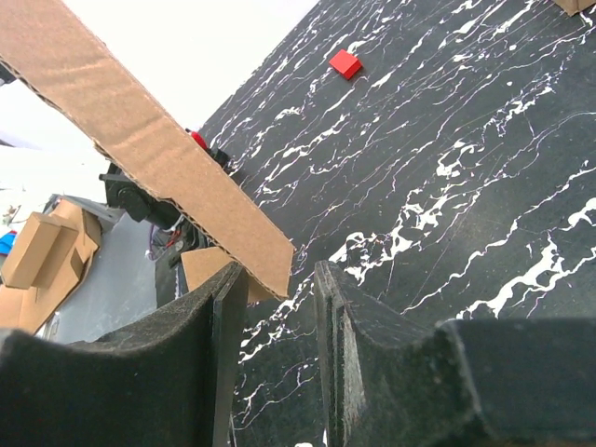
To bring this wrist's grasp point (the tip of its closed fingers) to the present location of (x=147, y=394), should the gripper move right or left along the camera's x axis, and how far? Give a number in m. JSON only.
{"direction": "left", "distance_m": 0.016}

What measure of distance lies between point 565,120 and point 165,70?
2.432 feet

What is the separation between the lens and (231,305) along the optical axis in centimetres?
12.5

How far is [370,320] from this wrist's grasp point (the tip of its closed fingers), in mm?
71

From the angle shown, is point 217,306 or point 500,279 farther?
point 500,279

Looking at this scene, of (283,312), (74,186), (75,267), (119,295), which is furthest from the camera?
(75,267)

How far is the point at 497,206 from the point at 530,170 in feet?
0.123

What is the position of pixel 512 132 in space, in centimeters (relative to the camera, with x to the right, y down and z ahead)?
(18.8, -8.3, 31.8)

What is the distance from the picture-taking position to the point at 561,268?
24.6 centimetres

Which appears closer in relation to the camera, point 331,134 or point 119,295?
point 331,134

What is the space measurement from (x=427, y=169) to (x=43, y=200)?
153.0 centimetres

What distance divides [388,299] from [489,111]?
0.203m

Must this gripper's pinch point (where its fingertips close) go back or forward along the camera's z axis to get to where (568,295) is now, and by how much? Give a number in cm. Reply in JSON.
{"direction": "forward", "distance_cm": 8.7}

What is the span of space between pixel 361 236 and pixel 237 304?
25.3 centimetres

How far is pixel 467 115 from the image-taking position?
358 millimetres

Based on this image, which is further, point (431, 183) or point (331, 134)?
point (331, 134)

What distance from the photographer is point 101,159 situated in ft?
1.896

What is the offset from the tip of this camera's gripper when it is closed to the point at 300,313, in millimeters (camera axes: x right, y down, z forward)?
(10, 73, 230)

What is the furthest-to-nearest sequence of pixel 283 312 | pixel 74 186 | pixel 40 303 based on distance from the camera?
pixel 40 303
pixel 74 186
pixel 283 312

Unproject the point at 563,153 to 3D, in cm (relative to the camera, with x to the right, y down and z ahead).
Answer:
(20.6, -5.7, 28.2)

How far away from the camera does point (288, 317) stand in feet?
1.272

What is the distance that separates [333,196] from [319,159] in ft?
0.248

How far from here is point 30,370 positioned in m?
0.037

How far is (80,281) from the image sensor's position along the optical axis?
874 millimetres

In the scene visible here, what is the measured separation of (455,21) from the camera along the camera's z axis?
1.436 ft

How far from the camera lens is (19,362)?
0.115ft

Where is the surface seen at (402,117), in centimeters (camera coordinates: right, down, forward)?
(11.9, -12.5, 41.9)
